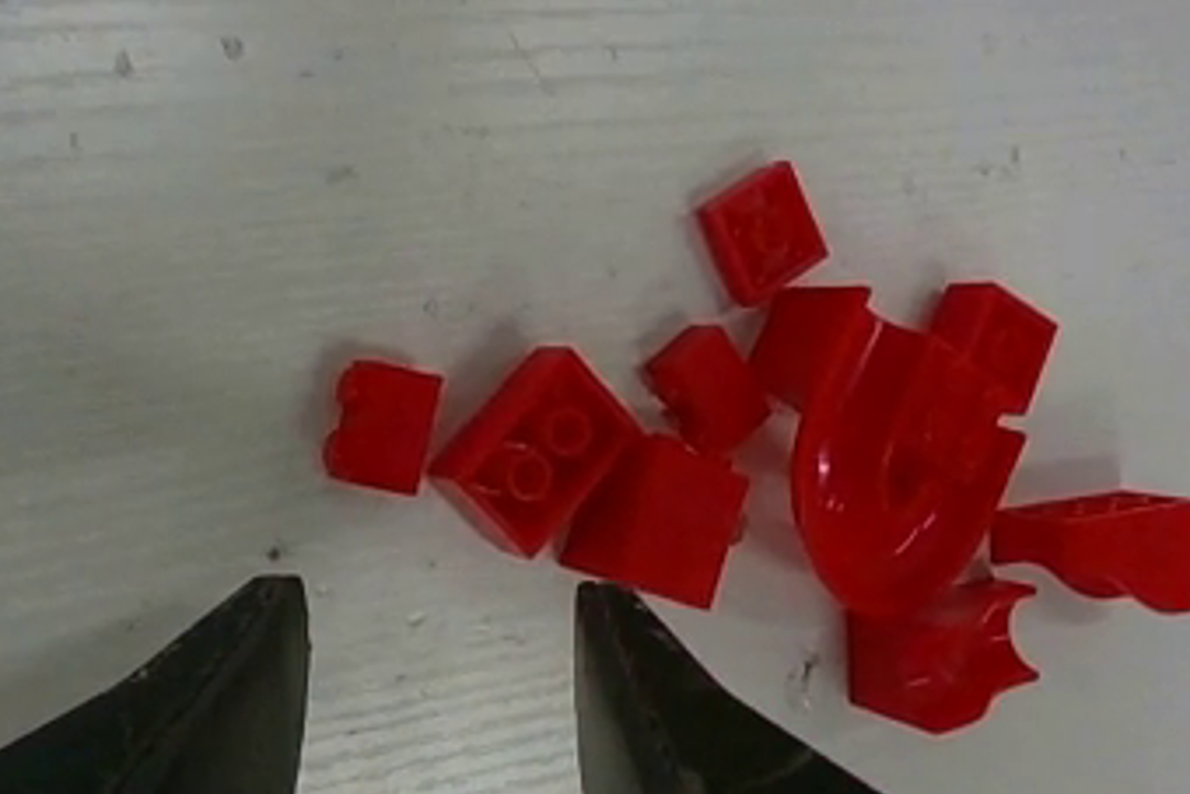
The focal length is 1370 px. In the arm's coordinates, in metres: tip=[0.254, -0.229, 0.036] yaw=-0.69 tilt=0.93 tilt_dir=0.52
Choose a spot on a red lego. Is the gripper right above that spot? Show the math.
Red lego: at (530, 456)
Going straight down, the gripper lands at: (361, 576)
Gap right in the picture ≈ 0.019 m
Gap up in the picture ≈ 0.016 m
Picture right, in the arm's axes = (cos(yaw), sin(yaw)) = (cos(-0.69), sin(-0.69)) = (0.771, -0.637)
Picture up, in the arm's axes = (-sin(yaw), cos(yaw)) = (0.637, 0.771)
Move = gap right × picture right + gap up × picture up = 0.019 × (0.771, -0.637) + 0.016 × (0.637, 0.771) = (0.025, 0.000) m
Goal = tip + move = (0.254, -0.229) + (0.025, 0.000) = (0.279, -0.229) m
Length of the move = √(0.025² + 0.000²) = 0.025 m
Lined up (within 0.02 m)? 0.025 ≥ 0.02, so no
